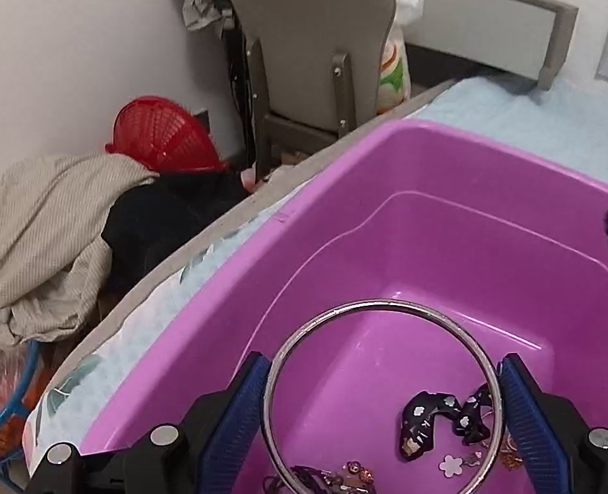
### Looking at this photo, what's the depth of point (298, 86)? (Unit: inches)
Approximately 34.4 inches.

### Looking at this photo, what's the depth of the chair at (307, 22)? (Unit: inches)
Approximately 28.3 inches.

### Looking at this photo, what's the depth of point (120, 145)? (Unit: inches)
Approximately 39.2 inches.

### Looking at this photo, what's the depth of the basin at (312, 238)? (Unit: inches)
Approximately 9.6 inches.

### Looking at this photo, what's the depth of point (481, 87)? (Unit: inches)
Approximately 32.5 inches.

### Looking at this photo, what's the depth of point (115, 2)? (Unit: inches)
Approximately 33.7 inches.

### Which is closer to the camera if you compare point (304, 313) and point (523, 313)?
Point (304, 313).

